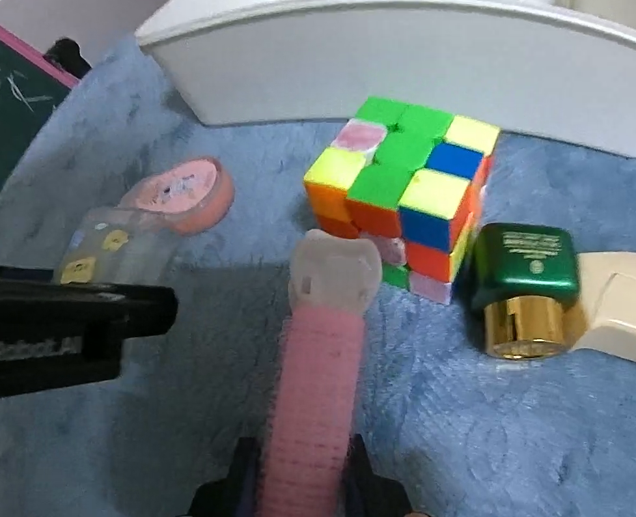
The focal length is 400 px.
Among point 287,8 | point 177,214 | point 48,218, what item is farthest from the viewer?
point 48,218

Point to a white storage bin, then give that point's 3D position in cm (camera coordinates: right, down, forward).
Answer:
(425, 60), at (5.1, -9.8, 17.3)

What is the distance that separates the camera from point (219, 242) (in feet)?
0.631

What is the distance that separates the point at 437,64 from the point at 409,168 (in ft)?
0.286

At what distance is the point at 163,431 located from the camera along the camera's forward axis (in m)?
0.145

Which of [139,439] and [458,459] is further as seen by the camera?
[139,439]

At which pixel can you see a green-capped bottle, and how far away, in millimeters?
(523,284), 117 millimeters

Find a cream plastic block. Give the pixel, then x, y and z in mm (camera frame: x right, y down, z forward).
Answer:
(632, 309), at (112, 11, 110)

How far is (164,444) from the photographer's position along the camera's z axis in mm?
142

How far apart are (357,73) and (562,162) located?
0.114m

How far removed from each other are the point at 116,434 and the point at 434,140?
0.572ft

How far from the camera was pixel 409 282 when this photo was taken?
5.90 inches

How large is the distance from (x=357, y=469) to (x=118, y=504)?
11.6 centimetres

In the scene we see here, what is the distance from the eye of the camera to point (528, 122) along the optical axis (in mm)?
185

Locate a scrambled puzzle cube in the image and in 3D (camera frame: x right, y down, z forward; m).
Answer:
(401,196), at (0.025, -0.019, 0.120)

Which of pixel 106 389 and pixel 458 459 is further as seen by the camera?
pixel 106 389

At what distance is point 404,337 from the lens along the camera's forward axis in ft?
0.481

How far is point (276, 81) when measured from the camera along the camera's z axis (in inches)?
8.14

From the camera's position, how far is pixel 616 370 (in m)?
0.121

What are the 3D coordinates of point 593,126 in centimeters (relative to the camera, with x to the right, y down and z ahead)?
(14.2, -7.8, 16.8)

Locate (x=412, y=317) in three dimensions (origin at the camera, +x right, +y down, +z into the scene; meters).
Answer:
(0.036, 0.022, 0.150)
